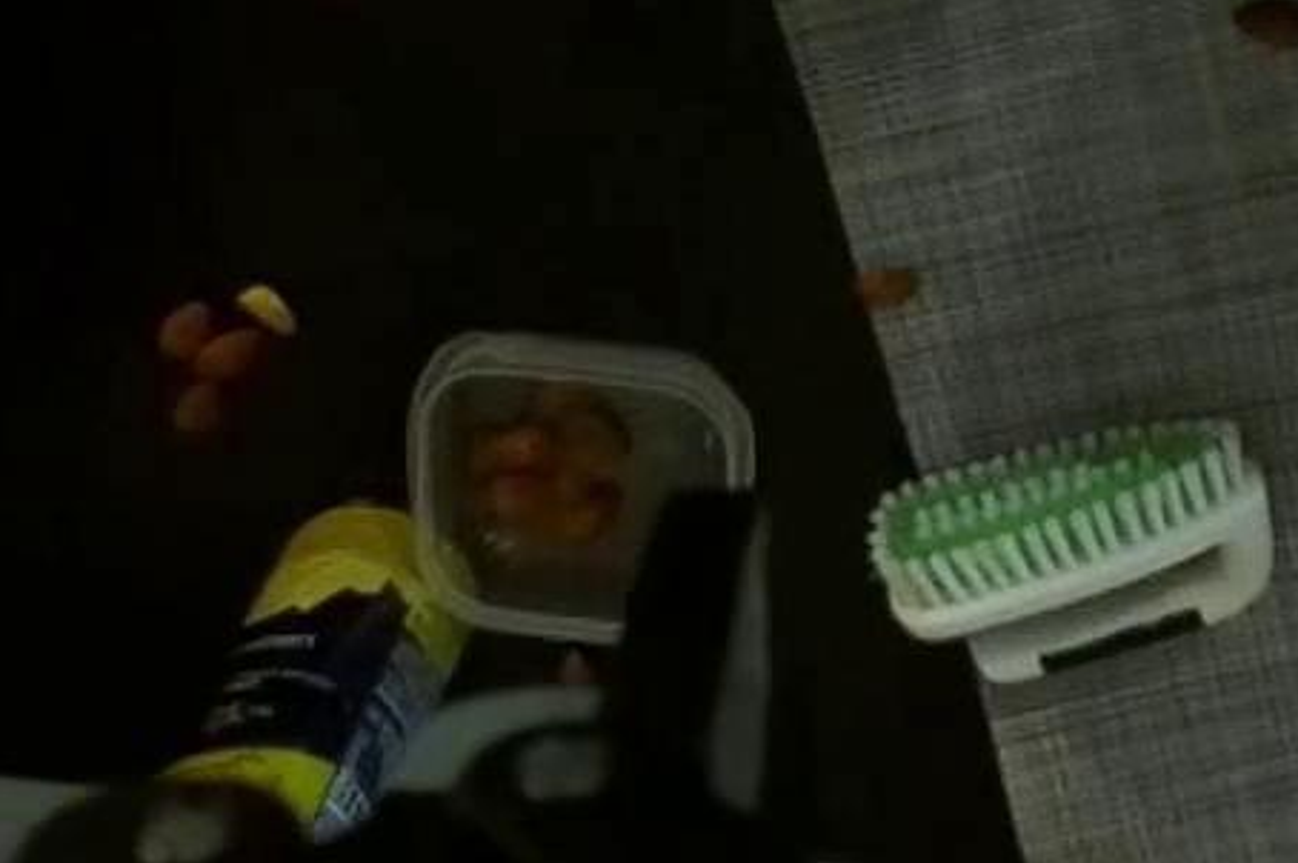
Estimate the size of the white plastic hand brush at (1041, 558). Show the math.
Physical span: about 10.2 cm
Edge pixels: (891, 603), (1264, 493)
Apparent span = sqrt((1264 - 891)^2 + (603 - 493)^2) = 389 px
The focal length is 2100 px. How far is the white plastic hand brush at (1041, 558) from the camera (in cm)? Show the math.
Depth = focal length * physical span / apparent span = 2100 * 10.2 / 389 = 55.1 cm
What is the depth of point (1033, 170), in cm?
53.6
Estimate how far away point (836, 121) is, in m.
0.53
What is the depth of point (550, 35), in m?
0.53
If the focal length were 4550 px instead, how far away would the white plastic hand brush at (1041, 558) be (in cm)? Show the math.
Depth = focal length * physical span / apparent span = 4550 * 10.2 / 389 = 119.3 cm
